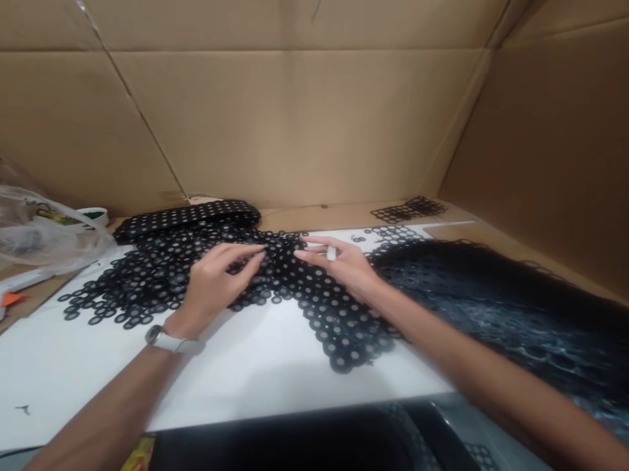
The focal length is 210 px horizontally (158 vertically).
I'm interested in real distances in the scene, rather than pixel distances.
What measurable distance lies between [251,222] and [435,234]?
0.49 m

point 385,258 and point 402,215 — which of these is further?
point 402,215

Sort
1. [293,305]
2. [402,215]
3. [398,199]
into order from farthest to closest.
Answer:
[398,199]
[402,215]
[293,305]

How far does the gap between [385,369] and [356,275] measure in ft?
0.53

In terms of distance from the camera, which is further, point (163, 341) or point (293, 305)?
point (293, 305)

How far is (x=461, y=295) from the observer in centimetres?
35.4

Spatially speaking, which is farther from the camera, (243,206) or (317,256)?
(243,206)

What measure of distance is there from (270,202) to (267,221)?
9.9cm

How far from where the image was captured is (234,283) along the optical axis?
11.20 inches

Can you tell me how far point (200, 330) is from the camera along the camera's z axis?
0.26 m

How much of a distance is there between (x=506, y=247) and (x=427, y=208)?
0.24 m

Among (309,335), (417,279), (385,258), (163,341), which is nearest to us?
(163,341)

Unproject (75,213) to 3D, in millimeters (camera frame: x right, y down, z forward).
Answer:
(-579, -71, 456)

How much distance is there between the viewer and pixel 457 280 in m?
0.38

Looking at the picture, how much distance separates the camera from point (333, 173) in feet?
1.94

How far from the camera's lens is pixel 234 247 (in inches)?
11.70

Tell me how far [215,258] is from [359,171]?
0.50 metres

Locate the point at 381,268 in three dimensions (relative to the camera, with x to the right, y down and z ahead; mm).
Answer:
(135, 90, 435)

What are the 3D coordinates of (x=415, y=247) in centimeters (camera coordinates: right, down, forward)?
(23.7, 3.7, 51.1)

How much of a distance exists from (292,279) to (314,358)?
152 mm

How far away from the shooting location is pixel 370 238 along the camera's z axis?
54.7cm

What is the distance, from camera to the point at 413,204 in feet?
2.32

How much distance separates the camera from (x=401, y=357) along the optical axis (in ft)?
0.96
